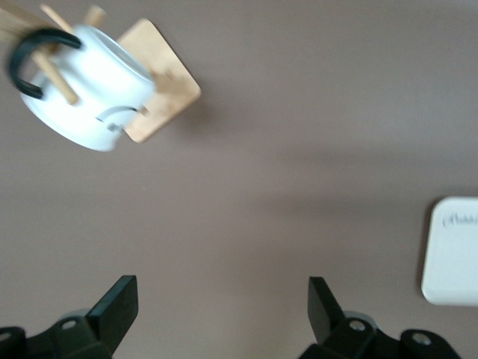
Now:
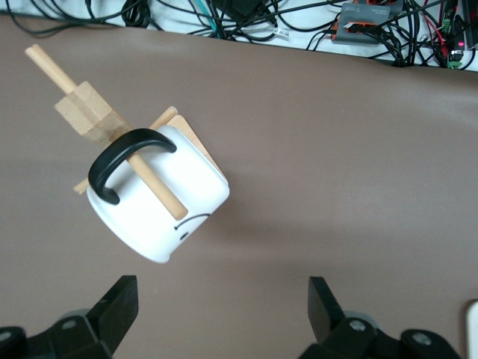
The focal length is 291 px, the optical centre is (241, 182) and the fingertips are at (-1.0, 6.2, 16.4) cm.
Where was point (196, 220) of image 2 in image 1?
[122, 113]
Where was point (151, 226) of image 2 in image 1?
[77, 118]
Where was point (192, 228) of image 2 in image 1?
[121, 121]
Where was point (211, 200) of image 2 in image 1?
[130, 95]
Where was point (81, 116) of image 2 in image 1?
out of view
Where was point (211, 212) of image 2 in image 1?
[136, 106]
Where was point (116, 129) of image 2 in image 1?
[18, 29]
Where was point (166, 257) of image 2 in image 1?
[103, 146]
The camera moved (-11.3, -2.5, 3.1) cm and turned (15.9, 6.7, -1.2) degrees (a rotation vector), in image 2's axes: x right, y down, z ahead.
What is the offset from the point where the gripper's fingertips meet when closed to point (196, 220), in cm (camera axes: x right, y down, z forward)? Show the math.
Same point in image 1: (122, 113)
Lens distortion: small
With the camera's turn undone = (122, 113) rotated by (-15.9, -6.7, 1.2) degrees = (85, 191)
Shift in x = 85 - 196 = -111 px
Pixels from centre = 85 - 241 = -156 px
Depth = (focal length * move right - pixels from centre * move ahead) / shift = (291 * (-11.3) - (-156) * 3.1) / (-111) = (-3288.3 - (-483.6)) / (-111) = -2804.7 / (-111) = 25.3 cm
Right of the camera = (x - centre x) * depth / focal length = (196 - 241) * 25.3 / 291 = -3.9 cm
Down from the camera = (y - centre y) * depth / focal length = (220 - 182) * 25.3 / 291 = 3.3 cm
From the fingertips = (right, down, depth) - fingertips = (-3.9, 3.3, 25.3) - (-1.0, 6.2, 16.4) = (-2.9, -2.9, 8.9) cm
Would closing now pinch that exact spot? no
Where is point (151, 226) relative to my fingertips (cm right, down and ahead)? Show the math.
Same point in image 1: (77, 118)
Lens distortion: small
With the camera's turn undone = (77, 118) rotated by (-15.9, -6.7, 1.2) degrees = (34, 194)
Shift in x = 34 - 151 = -117 px
Pixels from centre = 34 - 241 = -207 px
Depth = (focal length * move right - pixels from centre * move ahead) / shift = (291 * (-11.3) - (-207) * 3.1) / (-117) = (-3288.3 - (-641.7)) / (-117) = -2646.6 / (-117) = 22.6 cm
Right of the camera = (x - centre x) * depth / focal length = (151 - 241) * 22.6 / 291 = -7.0 cm
Down from the camera = (y - centre y) * depth / focal length = (226 - 182) * 22.6 / 291 = 3.4 cm
From the fingertips = (right, down, depth) - fingertips = (-7.0, 3.4, 22.6) - (-1.0, 6.2, 16.4) = (-6.0, -2.8, 6.2) cm
Would closing now pinch that exact spot? no
